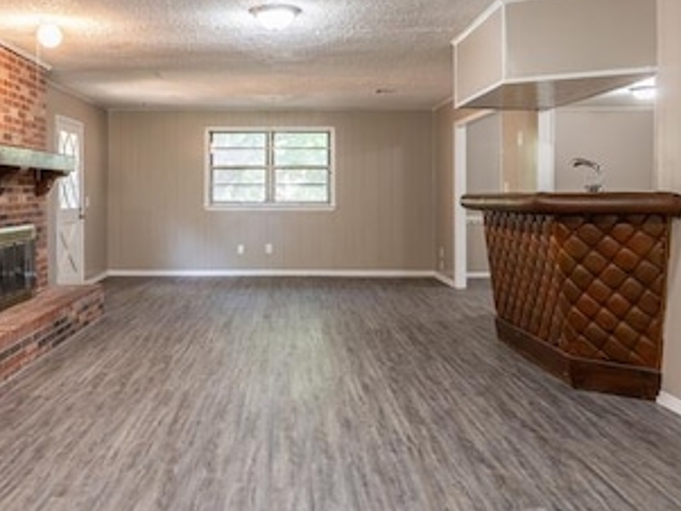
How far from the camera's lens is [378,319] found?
19.9ft

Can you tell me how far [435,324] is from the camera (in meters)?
5.88

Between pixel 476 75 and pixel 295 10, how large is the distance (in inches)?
54.3

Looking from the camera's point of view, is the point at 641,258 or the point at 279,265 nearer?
the point at 641,258

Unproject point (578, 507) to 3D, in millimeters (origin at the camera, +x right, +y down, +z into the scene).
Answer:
(839, 899, 2553)

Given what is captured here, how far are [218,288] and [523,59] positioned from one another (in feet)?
15.9

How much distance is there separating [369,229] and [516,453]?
20.0 ft

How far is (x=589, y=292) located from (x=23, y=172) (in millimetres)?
3999

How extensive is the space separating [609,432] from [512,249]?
4.99 ft

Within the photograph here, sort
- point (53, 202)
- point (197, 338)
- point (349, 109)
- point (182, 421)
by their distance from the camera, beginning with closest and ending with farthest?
1. point (182, 421)
2. point (197, 338)
3. point (53, 202)
4. point (349, 109)

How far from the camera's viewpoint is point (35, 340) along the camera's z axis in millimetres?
4213

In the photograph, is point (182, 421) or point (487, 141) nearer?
point (182, 421)

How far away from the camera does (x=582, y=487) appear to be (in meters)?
2.72

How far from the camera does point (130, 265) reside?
28.9 feet

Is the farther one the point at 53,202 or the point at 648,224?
the point at 53,202

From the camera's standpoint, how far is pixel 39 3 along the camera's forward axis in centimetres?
364

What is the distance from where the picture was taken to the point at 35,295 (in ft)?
16.4

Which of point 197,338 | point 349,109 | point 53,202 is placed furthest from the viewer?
point 349,109

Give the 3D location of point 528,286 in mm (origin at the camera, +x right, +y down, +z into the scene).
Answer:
(1189, 178, 4412)

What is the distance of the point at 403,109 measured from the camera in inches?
350

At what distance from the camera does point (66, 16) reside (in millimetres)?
3960

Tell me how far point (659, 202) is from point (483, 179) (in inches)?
212

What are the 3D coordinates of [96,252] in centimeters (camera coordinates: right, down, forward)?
(-323, -6, 821)
